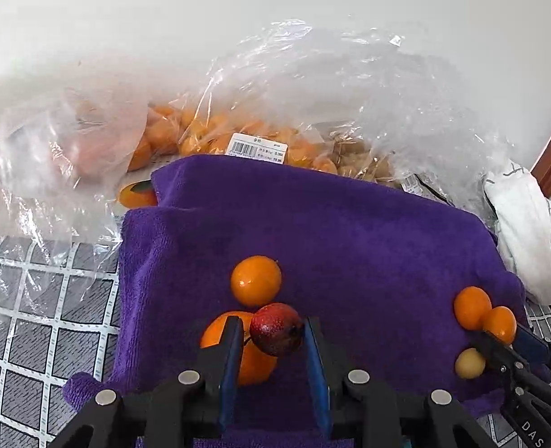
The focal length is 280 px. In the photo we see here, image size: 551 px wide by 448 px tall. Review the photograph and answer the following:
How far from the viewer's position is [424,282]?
0.223 meters

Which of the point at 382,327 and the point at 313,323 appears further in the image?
the point at 382,327

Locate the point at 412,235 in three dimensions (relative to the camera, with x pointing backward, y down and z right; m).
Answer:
(-0.261, 0.010, 0.141)

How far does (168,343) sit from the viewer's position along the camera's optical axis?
0.414ft

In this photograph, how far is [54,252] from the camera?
0.521 ft

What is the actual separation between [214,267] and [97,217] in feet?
0.298

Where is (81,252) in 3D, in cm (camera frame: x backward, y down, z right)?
(-16.7, 1.7, -14.3)

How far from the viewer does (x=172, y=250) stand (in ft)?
0.515

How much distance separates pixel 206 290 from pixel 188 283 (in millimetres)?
15

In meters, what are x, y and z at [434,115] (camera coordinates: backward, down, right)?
(-0.292, -0.143, 0.201)

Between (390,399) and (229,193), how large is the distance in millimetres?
189

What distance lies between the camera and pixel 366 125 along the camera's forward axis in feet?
1.007

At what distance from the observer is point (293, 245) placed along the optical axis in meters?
0.219

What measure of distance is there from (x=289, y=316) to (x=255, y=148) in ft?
0.617

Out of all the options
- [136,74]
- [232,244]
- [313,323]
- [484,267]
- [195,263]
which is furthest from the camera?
[136,74]

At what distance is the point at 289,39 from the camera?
0.758 feet

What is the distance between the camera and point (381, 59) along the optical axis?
278 millimetres

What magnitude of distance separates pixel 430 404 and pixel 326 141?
0.285m

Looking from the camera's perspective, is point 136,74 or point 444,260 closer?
point 444,260

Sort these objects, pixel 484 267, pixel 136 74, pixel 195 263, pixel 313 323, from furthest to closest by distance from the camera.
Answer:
pixel 136 74
pixel 484 267
pixel 195 263
pixel 313 323

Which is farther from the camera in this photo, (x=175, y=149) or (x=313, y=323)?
(x=175, y=149)

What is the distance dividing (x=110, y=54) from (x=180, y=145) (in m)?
0.170

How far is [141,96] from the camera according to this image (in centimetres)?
25.5
